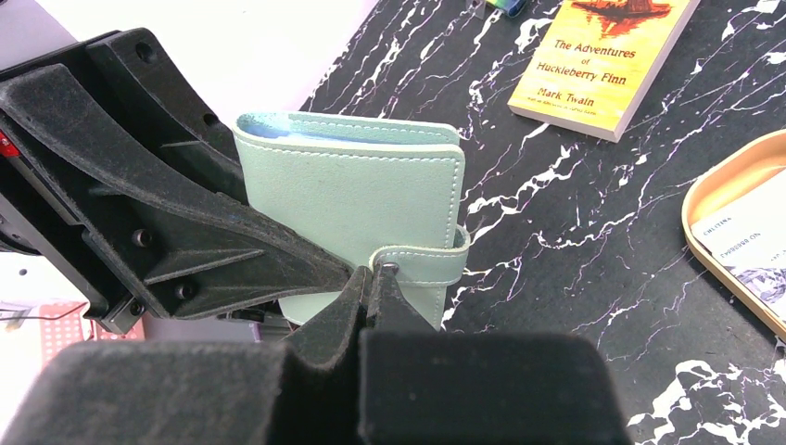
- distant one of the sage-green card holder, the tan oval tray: the tan oval tray
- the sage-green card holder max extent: 0.083 m
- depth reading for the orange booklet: 0.346 m
